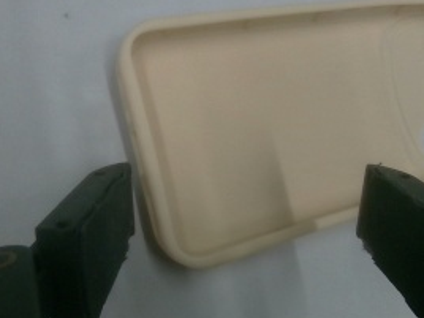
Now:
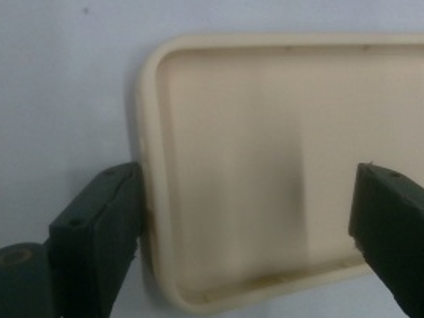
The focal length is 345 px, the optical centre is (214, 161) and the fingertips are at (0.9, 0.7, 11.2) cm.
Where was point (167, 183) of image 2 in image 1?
[158, 161]
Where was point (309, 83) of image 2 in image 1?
[269, 55]
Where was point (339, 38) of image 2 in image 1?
[289, 12]
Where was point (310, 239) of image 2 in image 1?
[292, 196]
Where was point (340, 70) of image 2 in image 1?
[296, 41]
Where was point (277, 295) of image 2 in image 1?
[269, 244]
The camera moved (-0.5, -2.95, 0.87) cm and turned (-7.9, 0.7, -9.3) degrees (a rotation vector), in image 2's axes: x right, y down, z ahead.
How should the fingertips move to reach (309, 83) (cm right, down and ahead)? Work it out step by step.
Match in image 1: (269, 55)
Lens distortion: small
With the camera's turn undone = (269, 55) rotated by (7.9, -0.7, 9.3) degrees = (289, 12)
Disparity in y = 12 - 83 = -71 px
Pixels from centre = 12 - 161 = -149 px
Depth = (focal length × move down - pixels from centre × move ahead) / disparity = (345 × (-2.95) - (-149) × 0.87) / (-71) = (-1017.75 - (-129.63)) / (-71) = -888.12 / (-71) = 12.5 cm
Right of the camera = (x - centre x) × depth / focal length = (309 - 214) × 12.5 / 345 = 3.4 cm
Down from the camera = (y - centre y) × depth / focal length = (83 - 161) × 12.5 / 345 = -2.8 cm
Offset = (right, down, depth) - fingertips = (3.4, -2.8, 12.5) - (0.9, 0.7, 11.2) = (2.5, -3.5, 1.3) cm
If I closed now, would that point be between the fingertips? no
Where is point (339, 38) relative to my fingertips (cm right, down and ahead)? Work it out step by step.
Match in image 1: (289, 12)
Lens distortion: small
With the camera's turn undone = (289, 12) rotated by (7.9, -0.7, 9.3) degrees = (318, -32)
Disparity in y = -32 - 38 = -70 px
Pixels from centre = -32 - 161 = -193 px
Depth = (focal length × move down - pixels from centre × move ahead) / disparity = (345 × (-2.95) - (-193) × 0.87) / (-70) = (-1017.75 - (-167.91)) / (-70) = -849.84 / (-70) = 12.1 cm
Right of the camera = (x - centre x) × depth / focal length = (339 - 214) × 12.1 / 345 = 4.4 cm
Down from the camera = (y - centre y) × depth / focal length = (38 - 161) × 12.1 / 345 = -4.3 cm
Offset = (right, down, depth) - fingertips = (4.4, -4.3, 12.1) - (0.9, 0.7, 11.2) = (3.5, -5.0, 0.9) cm
If I closed now, would that point be between the fingertips? no
